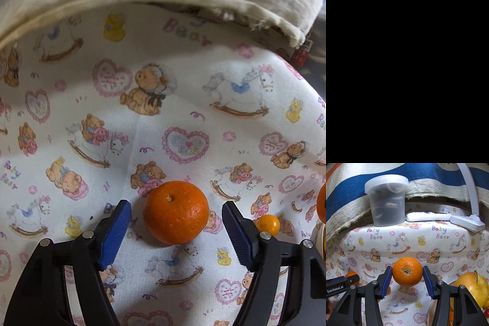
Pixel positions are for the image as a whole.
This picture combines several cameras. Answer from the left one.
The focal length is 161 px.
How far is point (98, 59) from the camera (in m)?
0.078
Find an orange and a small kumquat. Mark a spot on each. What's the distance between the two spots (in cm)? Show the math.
Orange: pixel (176, 212), depth ≈ 10.0 cm
Small kumquat: pixel (268, 224), depth ≈ 13.6 cm
Offset across the image ≈ 10.1 cm
Depth offset = 13.6 - 10.0 = 3.6 cm
Straight-line distance = √(offset across the image² + depth offset²) = √(10.1² + 3.6²) = 10.7 cm
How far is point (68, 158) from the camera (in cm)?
12.1
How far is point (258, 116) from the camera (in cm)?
9.8
